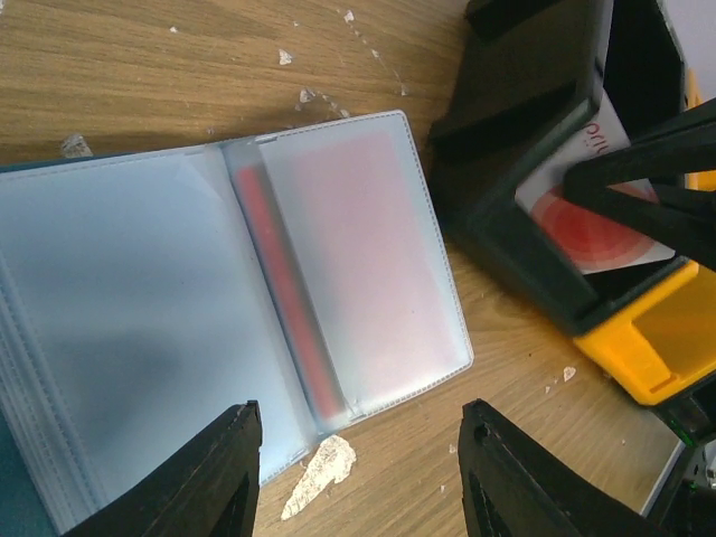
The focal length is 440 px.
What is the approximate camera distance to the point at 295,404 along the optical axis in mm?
134

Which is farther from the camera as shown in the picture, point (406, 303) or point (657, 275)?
point (657, 275)

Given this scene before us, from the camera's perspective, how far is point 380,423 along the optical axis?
0.173 m

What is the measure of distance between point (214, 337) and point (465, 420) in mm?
68

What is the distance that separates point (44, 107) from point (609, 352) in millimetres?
276

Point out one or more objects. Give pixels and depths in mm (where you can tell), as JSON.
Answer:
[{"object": "orange plastic bin", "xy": [648, 336]}, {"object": "wooden table", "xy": [134, 67], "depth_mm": 125}, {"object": "white paper-like scrap", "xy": [319, 470], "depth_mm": 152}, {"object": "card holder", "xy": [347, 257], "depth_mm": 141}]

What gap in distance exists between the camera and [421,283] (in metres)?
0.151

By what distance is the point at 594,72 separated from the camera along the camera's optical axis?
0.513 feet

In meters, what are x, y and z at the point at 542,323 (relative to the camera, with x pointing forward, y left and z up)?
(0.270, -0.114, -0.031)

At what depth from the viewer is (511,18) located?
0.219 metres

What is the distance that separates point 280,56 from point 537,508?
0.159 metres

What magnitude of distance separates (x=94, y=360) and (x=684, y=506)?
0.477 metres

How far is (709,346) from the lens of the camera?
28.1 centimetres

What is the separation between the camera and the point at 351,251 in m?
0.142

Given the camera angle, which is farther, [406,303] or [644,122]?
[644,122]

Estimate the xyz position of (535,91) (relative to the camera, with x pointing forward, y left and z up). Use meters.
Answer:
(0.170, -0.070, 0.071)

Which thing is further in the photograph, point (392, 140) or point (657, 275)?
point (657, 275)

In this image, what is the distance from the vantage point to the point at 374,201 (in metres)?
0.145
